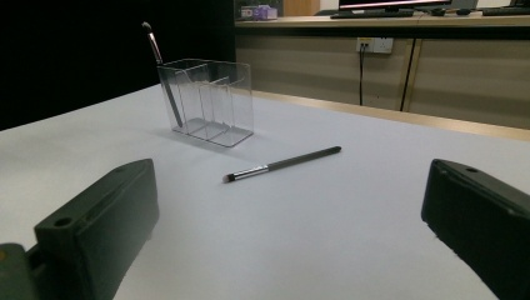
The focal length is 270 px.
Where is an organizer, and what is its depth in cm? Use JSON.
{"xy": [206, 89], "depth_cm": 34.0}
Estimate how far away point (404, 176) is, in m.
0.29
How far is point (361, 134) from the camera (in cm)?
38.2
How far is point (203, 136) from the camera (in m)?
0.39
